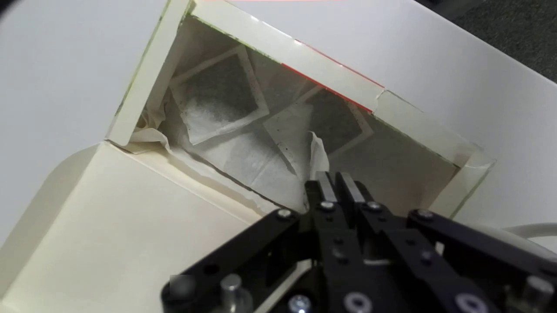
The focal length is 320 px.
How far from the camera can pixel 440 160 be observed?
0.256m

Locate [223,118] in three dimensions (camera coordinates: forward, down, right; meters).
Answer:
(0.276, -0.035, -0.048)

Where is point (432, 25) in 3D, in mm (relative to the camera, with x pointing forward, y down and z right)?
(320, -134, 154)

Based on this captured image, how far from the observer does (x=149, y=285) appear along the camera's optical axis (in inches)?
9.16

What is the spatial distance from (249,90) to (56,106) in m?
0.250

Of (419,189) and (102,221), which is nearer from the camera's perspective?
(102,221)

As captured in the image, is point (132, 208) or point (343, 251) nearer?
point (343, 251)

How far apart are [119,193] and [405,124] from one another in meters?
0.210

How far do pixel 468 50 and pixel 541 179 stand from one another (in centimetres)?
15.6

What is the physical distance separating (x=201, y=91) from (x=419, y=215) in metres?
0.211

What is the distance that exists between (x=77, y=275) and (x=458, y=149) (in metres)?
0.282

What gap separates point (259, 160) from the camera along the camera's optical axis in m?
0.288

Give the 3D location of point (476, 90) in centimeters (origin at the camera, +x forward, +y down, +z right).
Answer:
(32.6, -6.9, 20.3)

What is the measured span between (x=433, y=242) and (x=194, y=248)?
17.3cm

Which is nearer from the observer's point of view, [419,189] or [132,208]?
[132,208]

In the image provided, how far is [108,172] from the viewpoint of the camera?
0.777 ft

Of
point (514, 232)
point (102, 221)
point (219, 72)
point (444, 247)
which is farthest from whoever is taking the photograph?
point (514, 232)

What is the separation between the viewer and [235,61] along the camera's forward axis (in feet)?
0.884

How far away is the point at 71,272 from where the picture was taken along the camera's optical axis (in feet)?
0.756

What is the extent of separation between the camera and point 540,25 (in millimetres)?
1206

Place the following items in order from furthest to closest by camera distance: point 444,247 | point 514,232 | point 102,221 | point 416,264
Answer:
point 514,232
point 102,221
point 444,247
point 416,264

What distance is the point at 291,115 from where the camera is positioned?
27.9cm

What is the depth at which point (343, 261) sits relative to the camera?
0.091 meters
